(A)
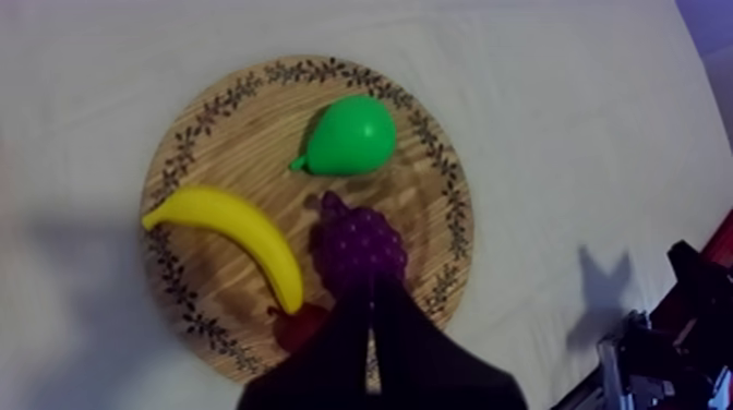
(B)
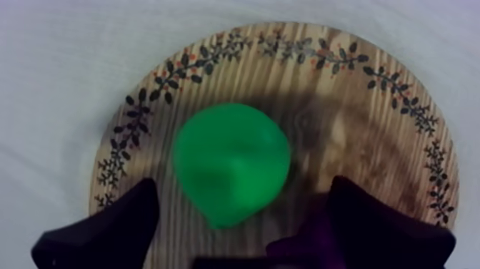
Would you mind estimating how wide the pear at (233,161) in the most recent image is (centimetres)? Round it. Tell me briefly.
It's about 7 cm across.
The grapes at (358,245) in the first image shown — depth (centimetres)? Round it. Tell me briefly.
Depth: 36 cm.
